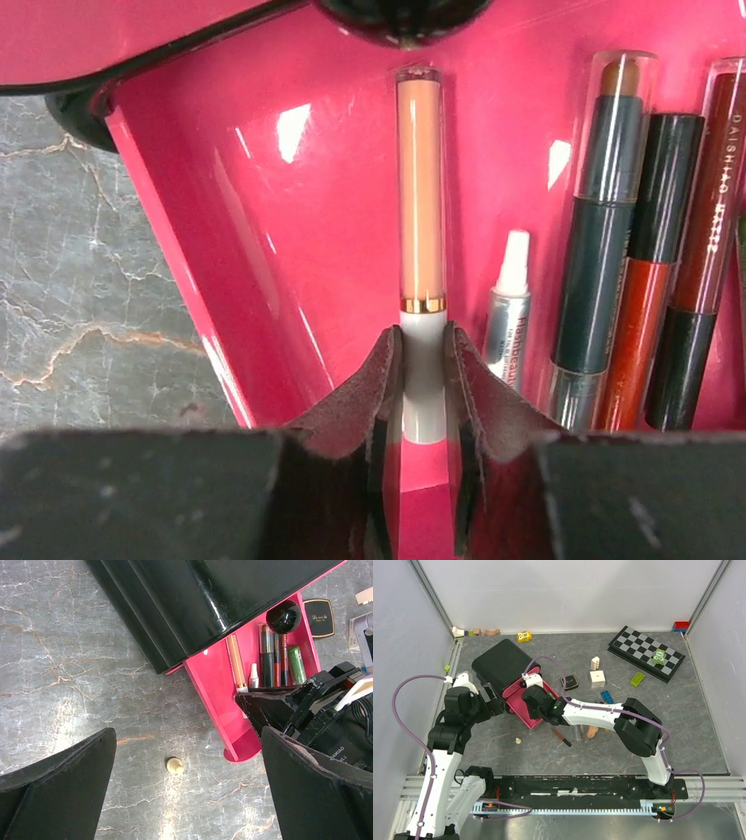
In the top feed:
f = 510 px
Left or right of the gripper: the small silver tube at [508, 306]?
right
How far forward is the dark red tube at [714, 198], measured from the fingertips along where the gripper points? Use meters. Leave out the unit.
0.018
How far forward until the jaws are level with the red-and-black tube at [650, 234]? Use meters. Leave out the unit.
0.013
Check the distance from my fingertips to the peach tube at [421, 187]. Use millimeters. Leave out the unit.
44
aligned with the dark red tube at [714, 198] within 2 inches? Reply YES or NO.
NO
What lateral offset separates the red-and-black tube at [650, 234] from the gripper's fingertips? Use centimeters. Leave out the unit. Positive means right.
+6.0
